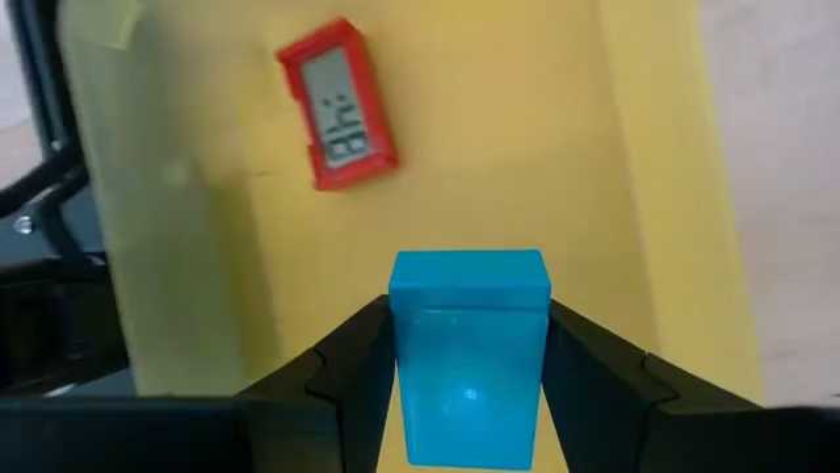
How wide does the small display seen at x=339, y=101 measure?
Close to 0.034 m.

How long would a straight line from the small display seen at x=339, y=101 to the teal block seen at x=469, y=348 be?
They're about 0.122 m apart.

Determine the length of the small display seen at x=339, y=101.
Roughly 0.064 m at its longest.

